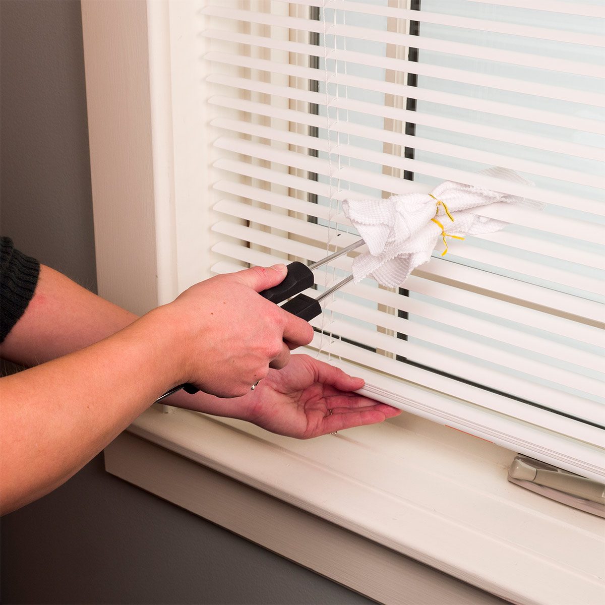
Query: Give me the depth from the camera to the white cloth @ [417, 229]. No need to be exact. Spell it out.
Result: eight hundred fifty-nine millimetres
